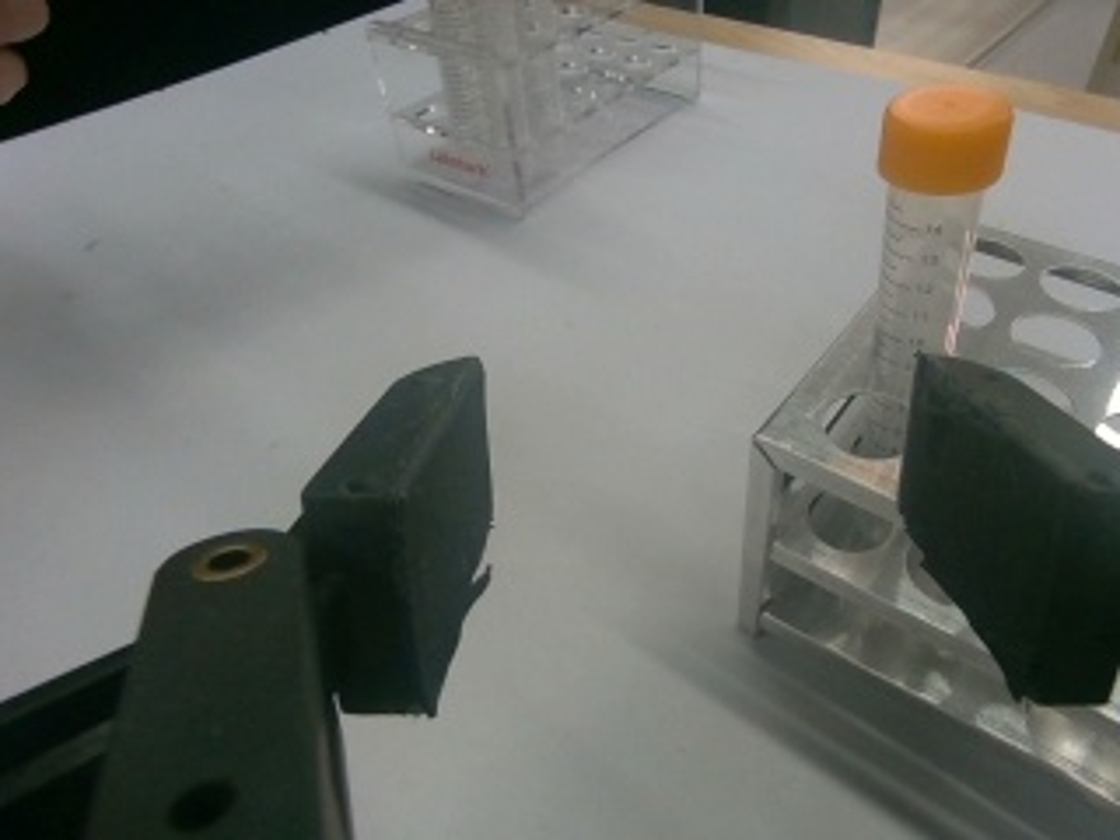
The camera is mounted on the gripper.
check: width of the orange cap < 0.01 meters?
No.
